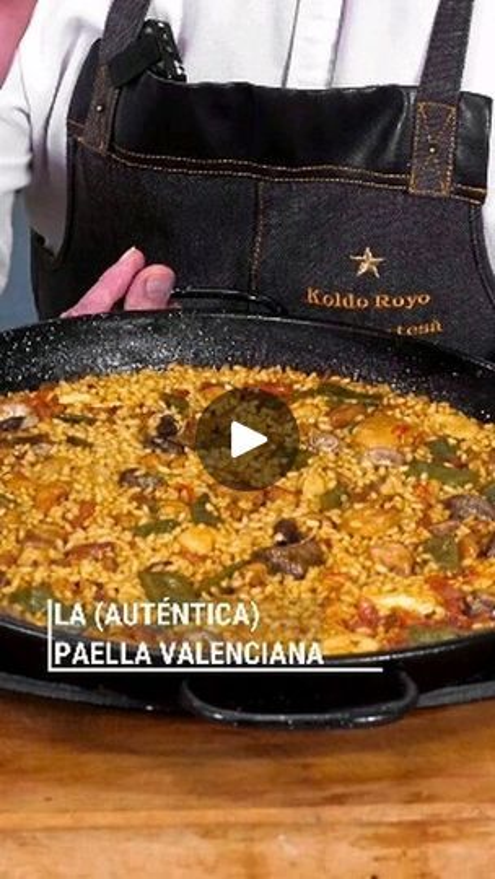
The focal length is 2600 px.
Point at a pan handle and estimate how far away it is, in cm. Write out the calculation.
Pixel: (311, 717)
Edge pixels: (188, 712), (416, 704)
Apparent size = √((416 - 188)² + (712 - 704)²) = 228 px
True size ≈ 14.0 cm
Distance from the camera = focal length × true size / apparent size = 2600 × 14.0 / 228 = 159.6 cm
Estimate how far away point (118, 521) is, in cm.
189.0
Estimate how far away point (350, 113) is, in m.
2.22
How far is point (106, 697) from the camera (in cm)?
166.3
